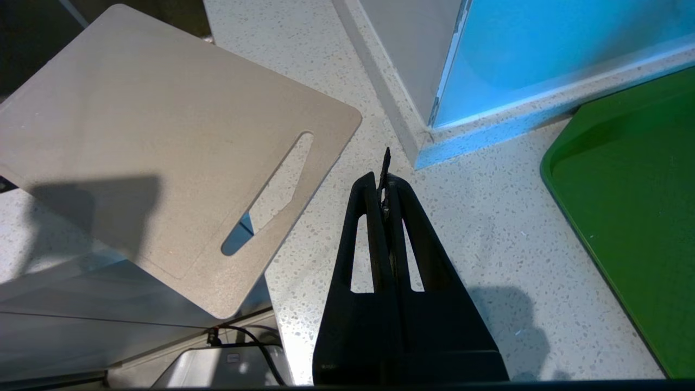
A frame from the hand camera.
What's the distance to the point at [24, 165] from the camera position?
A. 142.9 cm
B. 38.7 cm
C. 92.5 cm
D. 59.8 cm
B

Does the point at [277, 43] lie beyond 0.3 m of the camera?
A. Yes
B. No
A

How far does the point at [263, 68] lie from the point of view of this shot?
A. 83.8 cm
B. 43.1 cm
B

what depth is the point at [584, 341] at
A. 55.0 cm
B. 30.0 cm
B

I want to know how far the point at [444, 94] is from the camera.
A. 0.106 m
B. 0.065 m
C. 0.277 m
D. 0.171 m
C

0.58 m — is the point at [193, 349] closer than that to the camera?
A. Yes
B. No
B

